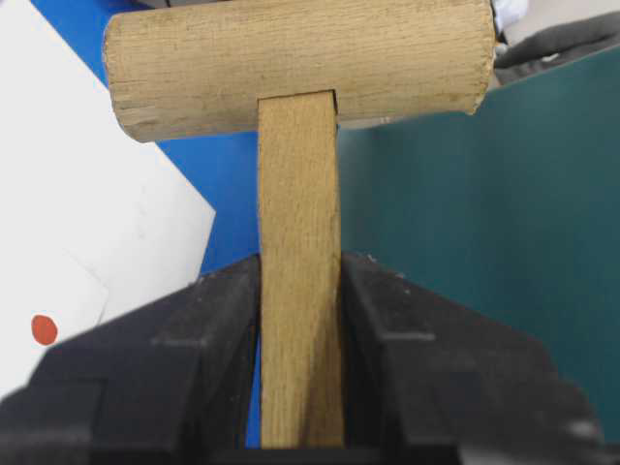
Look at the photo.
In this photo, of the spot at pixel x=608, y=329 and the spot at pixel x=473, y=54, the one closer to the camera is the spot at pixel x=473, y=54.
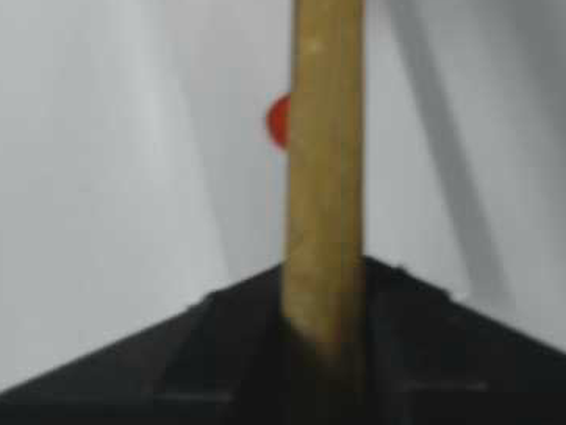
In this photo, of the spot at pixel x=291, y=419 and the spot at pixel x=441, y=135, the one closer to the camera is the spot at pixel x=291, y=419.
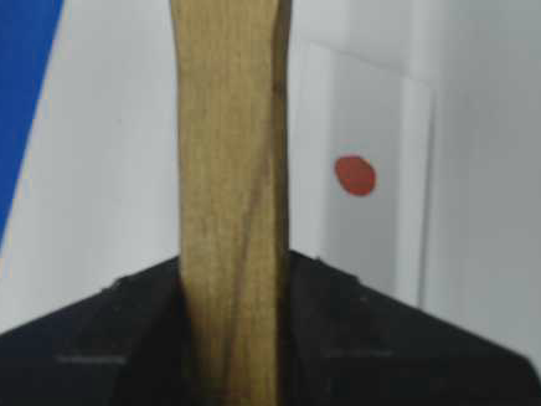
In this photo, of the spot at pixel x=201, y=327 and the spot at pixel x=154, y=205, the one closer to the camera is the spot at pixel x=201, y=327.
